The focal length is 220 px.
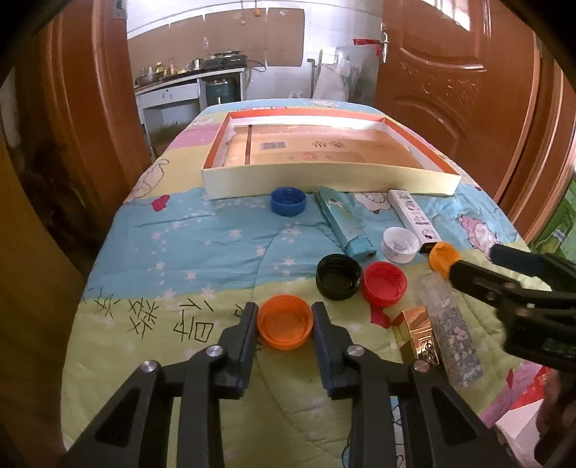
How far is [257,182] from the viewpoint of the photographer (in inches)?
7.57

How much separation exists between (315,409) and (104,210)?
0.854ft

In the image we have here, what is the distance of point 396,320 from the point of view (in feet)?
0.386

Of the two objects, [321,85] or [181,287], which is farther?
[321,85]

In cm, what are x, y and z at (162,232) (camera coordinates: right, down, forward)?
(-10.6, -1.7, 16.9)

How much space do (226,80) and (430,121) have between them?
147.0cm

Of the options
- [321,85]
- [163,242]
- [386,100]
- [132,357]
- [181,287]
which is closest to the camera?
[132,357]

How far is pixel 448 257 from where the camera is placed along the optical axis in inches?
5.78

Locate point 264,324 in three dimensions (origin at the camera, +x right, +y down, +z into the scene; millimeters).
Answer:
(-11, 38, 111)

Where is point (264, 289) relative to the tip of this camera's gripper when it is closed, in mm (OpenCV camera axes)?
(-13, -11, 8)

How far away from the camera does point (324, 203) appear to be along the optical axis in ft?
0.609

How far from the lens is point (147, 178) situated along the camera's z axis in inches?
8.90

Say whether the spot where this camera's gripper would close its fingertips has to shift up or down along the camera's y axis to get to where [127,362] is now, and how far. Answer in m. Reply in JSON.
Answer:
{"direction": "down", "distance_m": 0.033}

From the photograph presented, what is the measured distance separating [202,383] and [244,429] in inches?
2.11

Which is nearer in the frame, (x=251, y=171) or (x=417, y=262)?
(x=417, y=262)

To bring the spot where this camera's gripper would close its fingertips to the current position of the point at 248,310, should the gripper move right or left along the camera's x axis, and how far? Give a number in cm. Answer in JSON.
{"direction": "left", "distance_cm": 1.9}

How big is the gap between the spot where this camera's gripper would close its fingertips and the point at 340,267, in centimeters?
4.4

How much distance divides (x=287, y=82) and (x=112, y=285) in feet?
7.080

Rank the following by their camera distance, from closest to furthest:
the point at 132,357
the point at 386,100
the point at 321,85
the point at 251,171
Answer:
1. the point at 132,357
2. the point at 251,171
3. the point at 386,100
4. the point at 321,85

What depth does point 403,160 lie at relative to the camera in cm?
27.4

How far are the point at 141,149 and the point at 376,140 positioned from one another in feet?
1.193

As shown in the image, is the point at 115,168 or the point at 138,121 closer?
the point at 115,168

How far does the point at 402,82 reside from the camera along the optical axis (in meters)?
0.648

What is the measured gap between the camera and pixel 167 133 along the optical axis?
1578mm

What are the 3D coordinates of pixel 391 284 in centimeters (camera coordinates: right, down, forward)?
(7.0, 2.2, 13.5)

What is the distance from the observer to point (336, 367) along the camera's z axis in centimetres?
7.0

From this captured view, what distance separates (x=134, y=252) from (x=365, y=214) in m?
0.203
